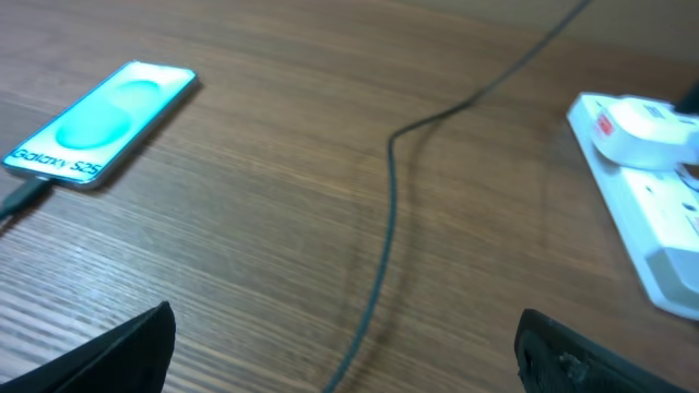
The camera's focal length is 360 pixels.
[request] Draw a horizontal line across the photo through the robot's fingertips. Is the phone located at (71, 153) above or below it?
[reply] above
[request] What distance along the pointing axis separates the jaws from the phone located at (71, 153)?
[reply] 15.4 centimeters
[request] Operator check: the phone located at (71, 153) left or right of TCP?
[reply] left
